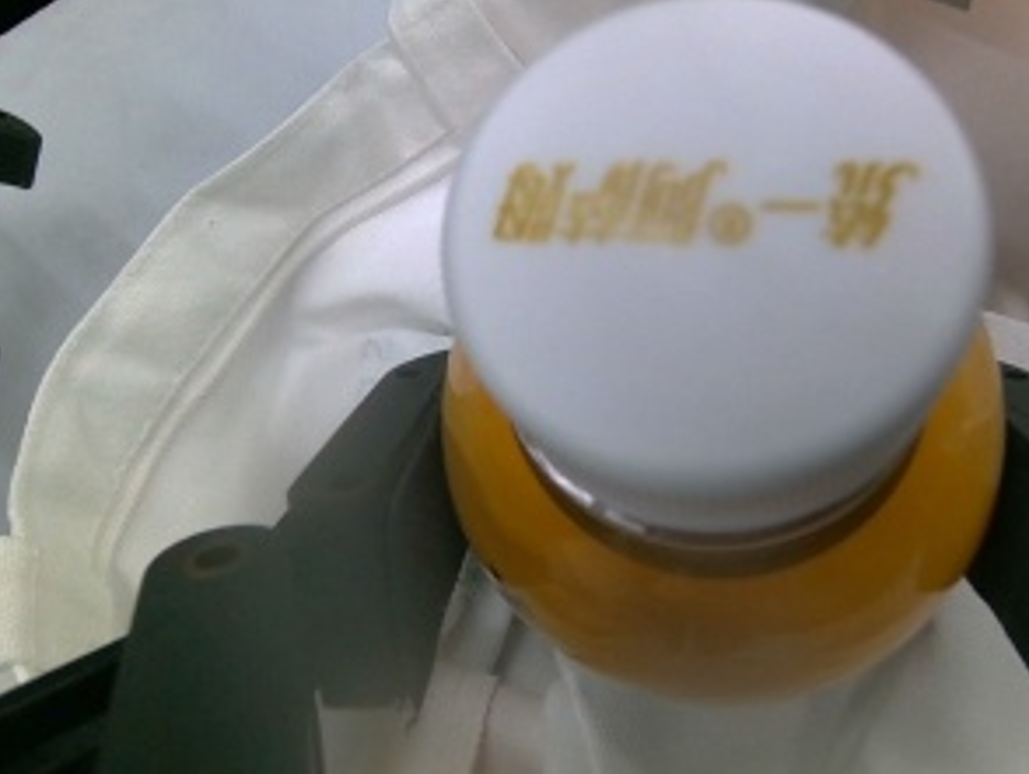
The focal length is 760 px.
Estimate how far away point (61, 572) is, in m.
0.142
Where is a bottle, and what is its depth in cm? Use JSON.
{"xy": [722, 415], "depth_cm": 4.7}
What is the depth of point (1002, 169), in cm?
16.9
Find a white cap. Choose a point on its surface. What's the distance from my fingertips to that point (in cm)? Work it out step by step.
Where the fingertips would meet: at (692, 397), depth: about 11.2 cm
White cap: at (719, 225), depth: about 5.0 cm
Forward = object depth - fingertip depth = 5.0 - 11.2 = -6.2 cm
Right of the fingertips: about -0.3 cm
Down from the fingertips: about -1.5 cm
Total distance = sqrt(forward^2 + right^2 + down^2) = sqrt((-6.2)^2 + (-0.3)^2 + (-1.5)^2) = 6.4 cm
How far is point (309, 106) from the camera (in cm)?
18.3
